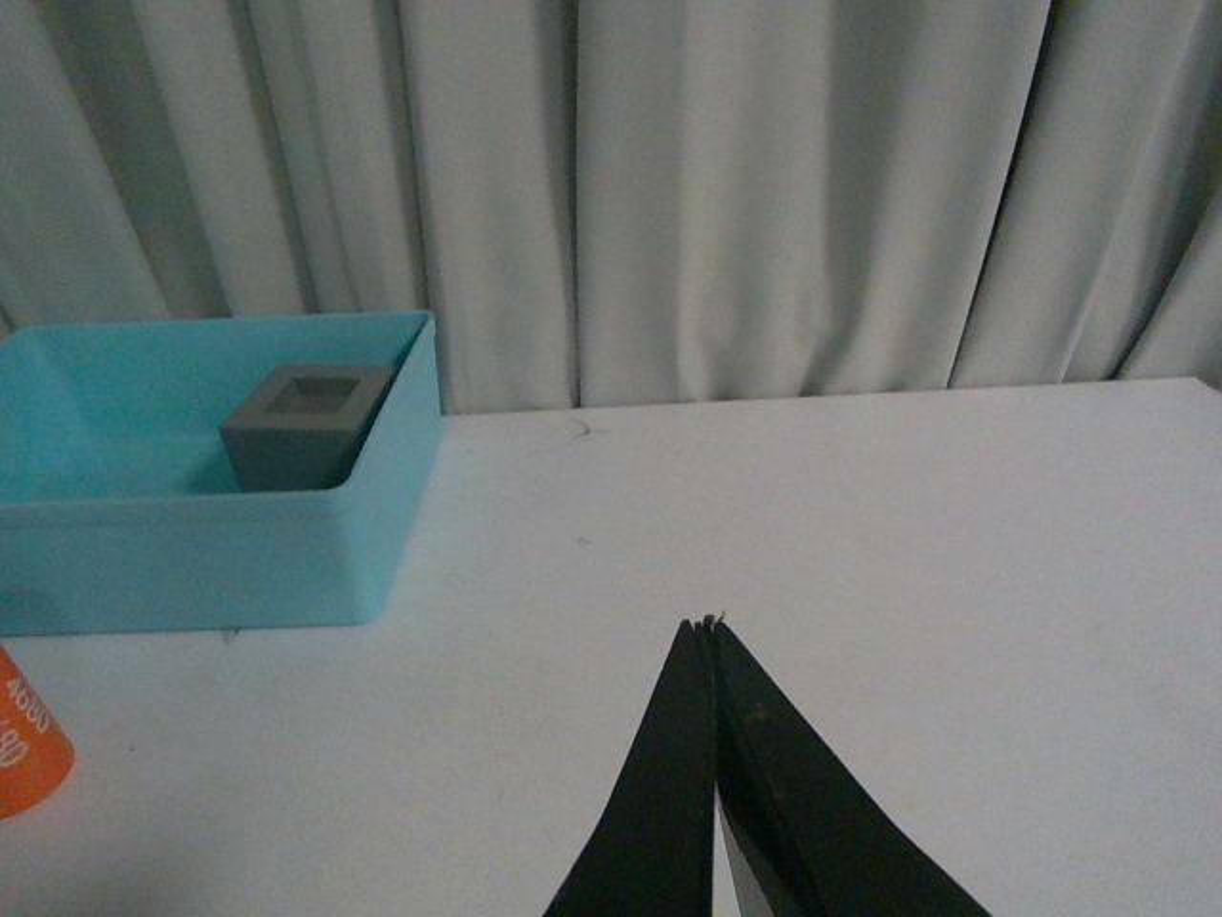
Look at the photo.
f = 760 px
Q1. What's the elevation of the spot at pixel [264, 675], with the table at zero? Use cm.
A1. 0.0 cm

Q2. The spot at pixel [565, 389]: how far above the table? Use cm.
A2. 1.9 cm

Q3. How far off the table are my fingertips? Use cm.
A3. 25.1 cm

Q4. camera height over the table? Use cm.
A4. 32.7 cm

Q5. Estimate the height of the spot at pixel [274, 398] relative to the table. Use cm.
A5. 8.5 cm

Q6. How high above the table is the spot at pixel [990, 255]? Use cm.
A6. 12.4 cm

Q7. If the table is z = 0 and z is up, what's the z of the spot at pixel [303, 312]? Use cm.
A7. 9.8 cm

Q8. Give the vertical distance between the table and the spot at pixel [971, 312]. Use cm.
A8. 7.3 cm

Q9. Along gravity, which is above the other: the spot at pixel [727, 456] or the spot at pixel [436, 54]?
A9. the spot at pixel [436, 54]

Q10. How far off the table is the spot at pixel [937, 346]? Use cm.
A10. 4.9 cm

